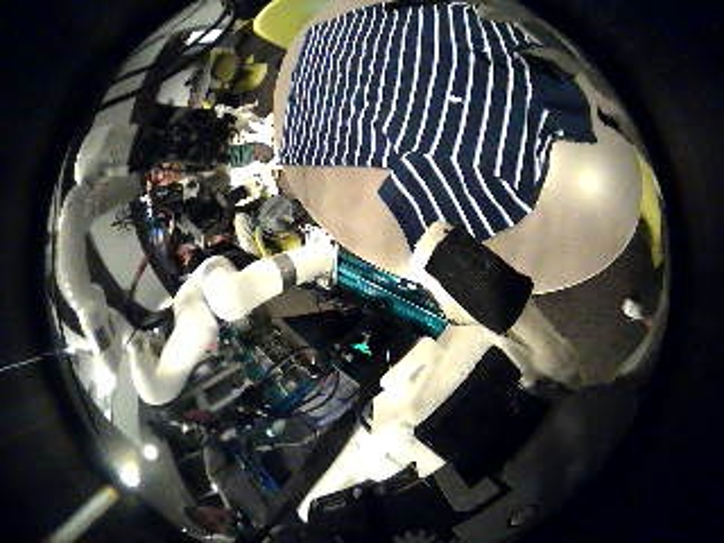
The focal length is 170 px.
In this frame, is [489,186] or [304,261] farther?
[304,261]

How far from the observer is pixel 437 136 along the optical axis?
187mm

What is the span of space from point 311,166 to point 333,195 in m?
0.100

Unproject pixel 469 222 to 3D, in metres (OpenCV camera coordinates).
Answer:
(0.155, -0.061, 0.202)

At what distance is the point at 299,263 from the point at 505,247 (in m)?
0.409

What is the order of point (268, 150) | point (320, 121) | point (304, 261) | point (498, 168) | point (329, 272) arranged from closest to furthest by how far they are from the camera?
point (498, 168)
point (320, 121)
point (304, 261)
point (329, 272)
point (268, 150)

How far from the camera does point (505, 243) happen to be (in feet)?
0.609

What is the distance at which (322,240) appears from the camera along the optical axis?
47.7cm

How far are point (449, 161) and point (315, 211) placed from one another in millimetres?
296

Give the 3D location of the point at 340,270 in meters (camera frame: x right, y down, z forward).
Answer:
(-0.045, 0.009, 0.491)

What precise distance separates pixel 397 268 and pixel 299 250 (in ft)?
0.849

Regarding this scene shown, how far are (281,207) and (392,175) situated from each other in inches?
54.82

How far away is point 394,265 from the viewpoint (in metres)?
0.307

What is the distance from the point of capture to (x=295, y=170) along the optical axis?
38.4 centimetres

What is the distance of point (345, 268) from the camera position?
47.8 centimetres

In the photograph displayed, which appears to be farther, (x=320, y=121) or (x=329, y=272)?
(x=329, y=272)

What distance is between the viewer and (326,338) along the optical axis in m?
0.379

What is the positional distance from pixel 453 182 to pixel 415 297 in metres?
0.258

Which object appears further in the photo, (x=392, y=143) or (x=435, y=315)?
(x=435, y=315)

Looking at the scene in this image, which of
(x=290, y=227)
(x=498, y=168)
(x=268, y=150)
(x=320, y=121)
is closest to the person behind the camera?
(x=498, y=168)

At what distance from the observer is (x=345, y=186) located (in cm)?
31.5

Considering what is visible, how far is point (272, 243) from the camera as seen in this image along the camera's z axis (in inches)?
61.48

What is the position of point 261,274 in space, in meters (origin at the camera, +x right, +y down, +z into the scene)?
(-0.204, 0.017, 0.338)
